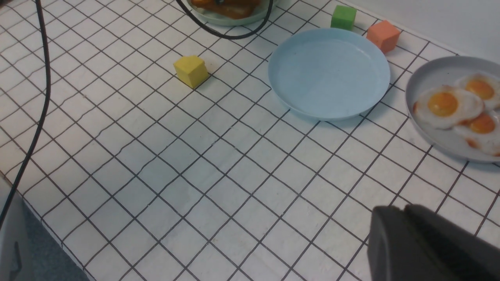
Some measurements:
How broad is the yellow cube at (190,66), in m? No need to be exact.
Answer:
0.05 meters
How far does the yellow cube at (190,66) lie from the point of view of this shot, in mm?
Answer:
553 millimeters
